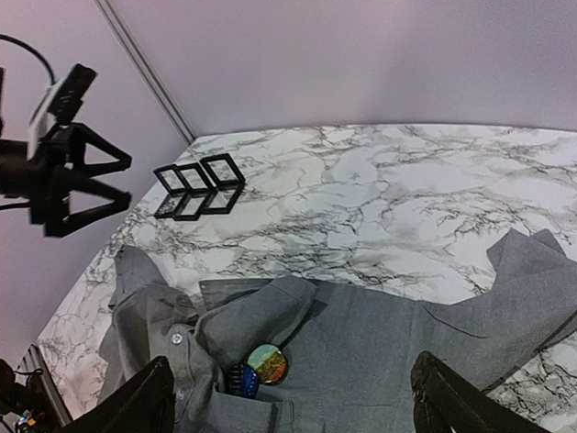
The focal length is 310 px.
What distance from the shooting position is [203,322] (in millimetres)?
317

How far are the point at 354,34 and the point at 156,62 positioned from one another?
0.532m

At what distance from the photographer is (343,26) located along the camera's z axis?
16.99 inches

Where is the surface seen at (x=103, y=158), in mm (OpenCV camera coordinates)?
(-464, -145, 680)

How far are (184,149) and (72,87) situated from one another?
2.249 feet

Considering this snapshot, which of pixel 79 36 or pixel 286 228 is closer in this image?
pixel 286 228

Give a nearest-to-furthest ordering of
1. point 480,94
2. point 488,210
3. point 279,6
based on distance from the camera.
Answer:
point 488,210
point 480,94
point 279,6

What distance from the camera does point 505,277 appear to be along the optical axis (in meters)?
0.259

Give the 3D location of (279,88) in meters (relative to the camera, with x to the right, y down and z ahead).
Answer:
(-0.019, -0.260, 0.601)

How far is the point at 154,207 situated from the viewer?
0.681 meters

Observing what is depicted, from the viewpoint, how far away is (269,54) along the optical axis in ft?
1.779

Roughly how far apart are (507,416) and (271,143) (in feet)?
2.115

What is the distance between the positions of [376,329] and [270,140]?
479 millimetres

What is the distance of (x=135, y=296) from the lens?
418mm

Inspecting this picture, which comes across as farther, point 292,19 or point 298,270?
point 292,19

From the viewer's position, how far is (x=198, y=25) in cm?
55.0

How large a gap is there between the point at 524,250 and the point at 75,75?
0.461 m

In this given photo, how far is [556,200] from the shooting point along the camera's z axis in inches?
11.41

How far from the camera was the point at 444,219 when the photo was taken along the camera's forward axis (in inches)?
13.88

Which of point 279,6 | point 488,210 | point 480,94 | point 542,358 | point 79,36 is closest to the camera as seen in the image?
point 542,358

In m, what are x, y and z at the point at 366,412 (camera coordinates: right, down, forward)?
(0.069, 0.173, 0.234)

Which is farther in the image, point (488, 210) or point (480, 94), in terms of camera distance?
point (480, 94)

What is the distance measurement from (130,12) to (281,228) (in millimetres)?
651
